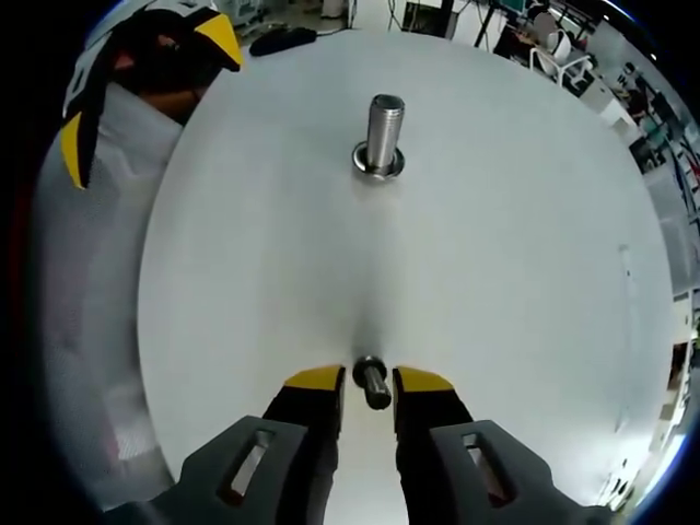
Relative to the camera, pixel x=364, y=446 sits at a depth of 11.8 cm.
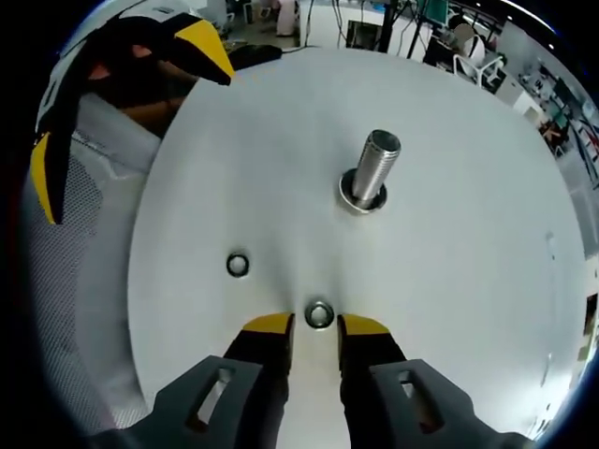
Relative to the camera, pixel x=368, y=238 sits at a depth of 14.0 cm.
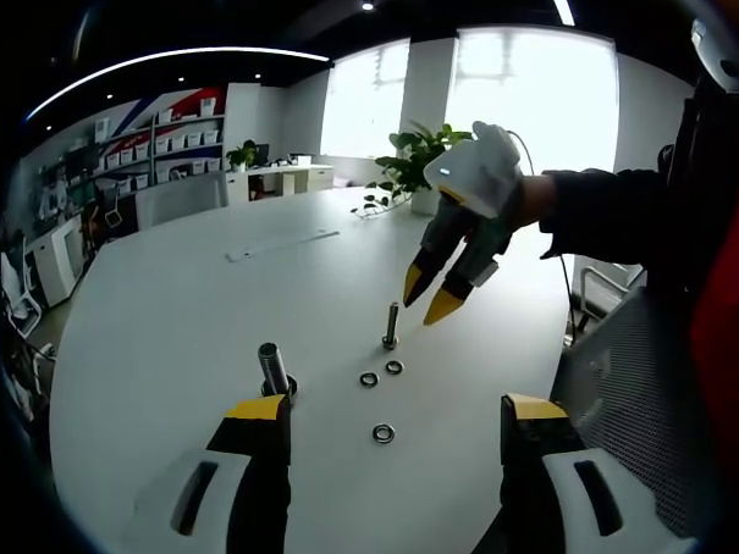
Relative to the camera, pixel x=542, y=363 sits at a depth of 27.6 cm.
